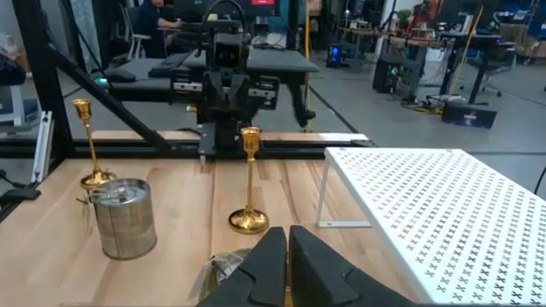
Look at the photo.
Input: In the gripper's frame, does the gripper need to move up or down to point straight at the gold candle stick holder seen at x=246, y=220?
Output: down
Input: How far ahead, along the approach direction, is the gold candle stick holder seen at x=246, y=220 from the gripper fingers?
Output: 15.1 inches
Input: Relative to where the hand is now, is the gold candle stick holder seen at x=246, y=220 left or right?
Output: left
